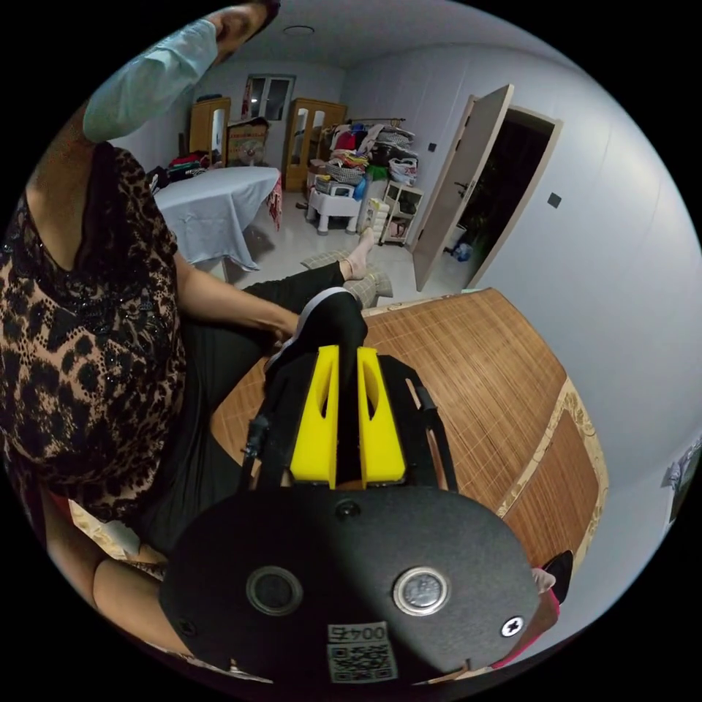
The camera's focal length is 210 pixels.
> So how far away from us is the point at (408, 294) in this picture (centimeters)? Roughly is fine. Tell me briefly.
200 cm.
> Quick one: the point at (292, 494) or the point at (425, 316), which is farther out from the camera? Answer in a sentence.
That's the point at (425, 316).
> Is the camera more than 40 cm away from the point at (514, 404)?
Yes
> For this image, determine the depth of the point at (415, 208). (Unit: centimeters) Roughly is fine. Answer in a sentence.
Its depth is about 217 cm.
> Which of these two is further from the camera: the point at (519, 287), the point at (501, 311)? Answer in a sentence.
The point at (519, 287) is the farther one.
